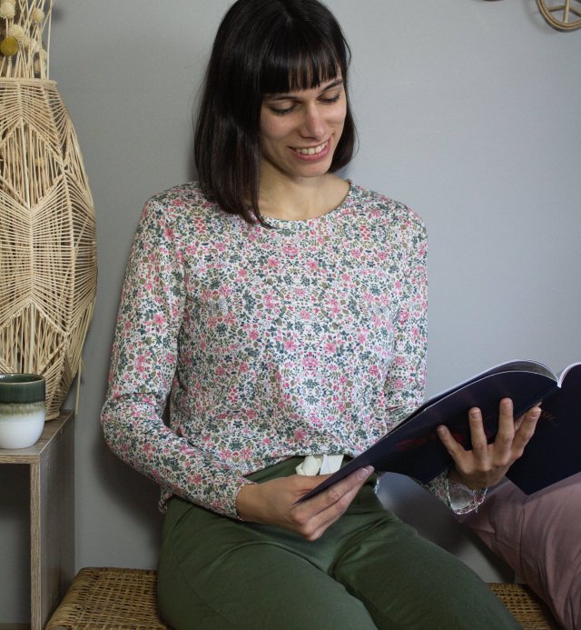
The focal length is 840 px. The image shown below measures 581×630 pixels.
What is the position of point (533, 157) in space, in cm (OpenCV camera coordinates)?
(46, -30, 158)

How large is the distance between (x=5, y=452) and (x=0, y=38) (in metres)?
0.63

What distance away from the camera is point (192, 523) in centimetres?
120

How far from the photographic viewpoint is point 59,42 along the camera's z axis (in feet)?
4.91

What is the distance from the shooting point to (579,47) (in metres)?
1.56

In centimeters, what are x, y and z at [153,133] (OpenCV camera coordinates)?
(-25, -33, 153)

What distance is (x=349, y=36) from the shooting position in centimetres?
153

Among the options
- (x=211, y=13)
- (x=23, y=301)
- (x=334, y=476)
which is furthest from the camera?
(x=211, y=13)

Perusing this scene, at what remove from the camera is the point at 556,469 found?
3.92 ft

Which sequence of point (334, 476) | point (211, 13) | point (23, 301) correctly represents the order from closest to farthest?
point (334, 476) → point (23, 301) → point (211, 13)

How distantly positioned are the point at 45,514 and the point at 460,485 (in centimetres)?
63

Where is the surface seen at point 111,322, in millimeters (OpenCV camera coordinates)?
(-335, 14, 1566)

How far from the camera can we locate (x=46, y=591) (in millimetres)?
1288

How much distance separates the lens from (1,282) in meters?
1.27

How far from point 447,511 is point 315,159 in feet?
2.50

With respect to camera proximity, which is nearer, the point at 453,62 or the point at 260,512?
the point at 260,512

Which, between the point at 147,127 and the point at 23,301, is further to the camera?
the point at 147,127

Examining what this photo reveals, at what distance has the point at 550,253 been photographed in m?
1.61

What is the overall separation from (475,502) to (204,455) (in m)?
0.42

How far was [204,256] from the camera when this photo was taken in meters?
1.29

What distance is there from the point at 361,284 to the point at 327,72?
33 cm

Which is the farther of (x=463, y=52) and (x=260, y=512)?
(x=463, y=52)

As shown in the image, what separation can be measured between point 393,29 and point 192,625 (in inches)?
42.2
